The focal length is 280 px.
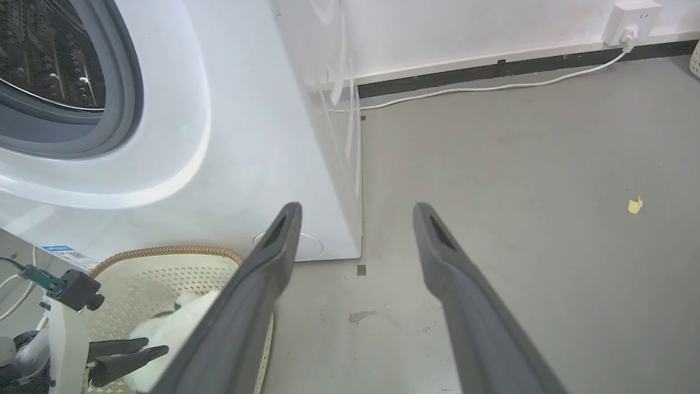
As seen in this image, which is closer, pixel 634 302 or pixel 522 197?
pixel 634 302

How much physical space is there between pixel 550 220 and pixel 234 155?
54.2 cm

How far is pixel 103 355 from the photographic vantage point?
30.7 centimetres

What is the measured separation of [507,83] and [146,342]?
951 mm

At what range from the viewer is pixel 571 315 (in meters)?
0.41

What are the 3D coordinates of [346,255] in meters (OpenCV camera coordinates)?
(-0.007, 0.102, 0.494)

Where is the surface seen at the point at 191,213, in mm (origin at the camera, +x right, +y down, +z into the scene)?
(-226, 23, 397)

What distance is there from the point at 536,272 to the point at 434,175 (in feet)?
0.87

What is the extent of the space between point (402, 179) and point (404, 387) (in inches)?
15.49

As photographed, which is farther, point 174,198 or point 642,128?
point 642,128

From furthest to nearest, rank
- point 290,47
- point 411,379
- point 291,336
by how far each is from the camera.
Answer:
point 291,336
point 411,379
point 290,47

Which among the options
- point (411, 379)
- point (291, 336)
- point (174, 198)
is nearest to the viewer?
point (174, 198)

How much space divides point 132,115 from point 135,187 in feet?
0.45

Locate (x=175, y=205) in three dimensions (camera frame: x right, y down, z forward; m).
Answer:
(-0.240, 0.012, 0.382)

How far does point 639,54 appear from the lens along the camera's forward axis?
705 mm

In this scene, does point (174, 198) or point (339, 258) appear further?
point (339, 258)

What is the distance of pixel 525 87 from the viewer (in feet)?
2.39

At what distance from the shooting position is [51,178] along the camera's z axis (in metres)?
0.38

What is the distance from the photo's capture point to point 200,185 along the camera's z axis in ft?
1.14

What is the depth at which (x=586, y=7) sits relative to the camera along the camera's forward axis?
0.63 m

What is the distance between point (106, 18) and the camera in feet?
0.70

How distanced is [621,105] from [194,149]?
2.921ft

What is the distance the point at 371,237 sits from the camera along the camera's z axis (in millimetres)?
562
